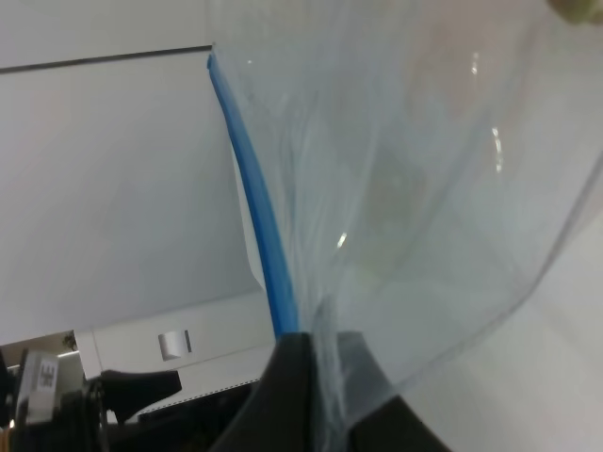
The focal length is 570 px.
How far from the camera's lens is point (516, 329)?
24.0 centimetres

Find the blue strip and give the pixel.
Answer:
(265,236)
